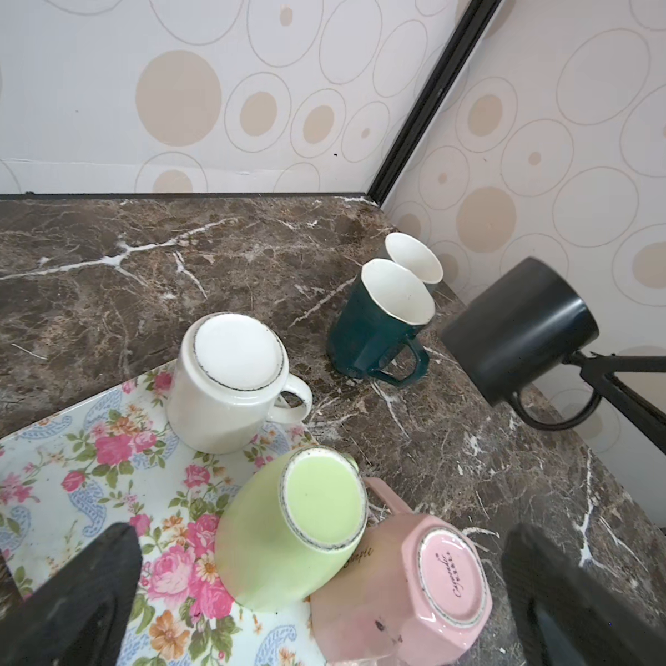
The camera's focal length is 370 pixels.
I want a half-size crop that excludes the black mug near x=523, y=329. Which half do I discard, right or left?
right
Sliding the light green mug near x=294, y=519 straight sideways in the image until it meets the pink mug near x=405, y=604, which direction would it travel: left or right?
right
Hit the black mug near x=523, y=329 sideways toward the farthest side edge of the frame. Which way is that, right or left?
left
